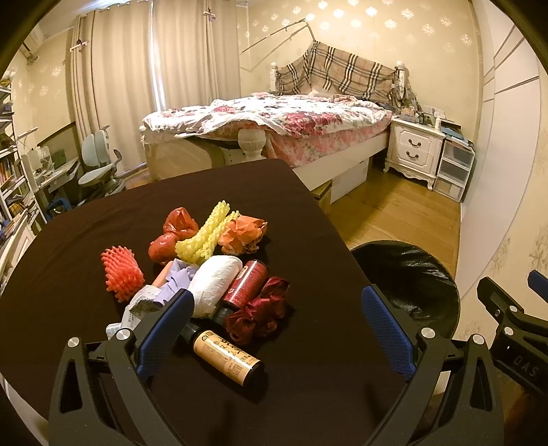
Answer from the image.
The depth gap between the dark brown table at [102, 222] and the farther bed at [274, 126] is 0.326 m.
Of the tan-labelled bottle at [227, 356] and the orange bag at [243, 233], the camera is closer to the tan-labelled bottle.
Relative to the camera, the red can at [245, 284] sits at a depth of 0.175 m.
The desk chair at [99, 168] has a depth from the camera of 1.624 m.
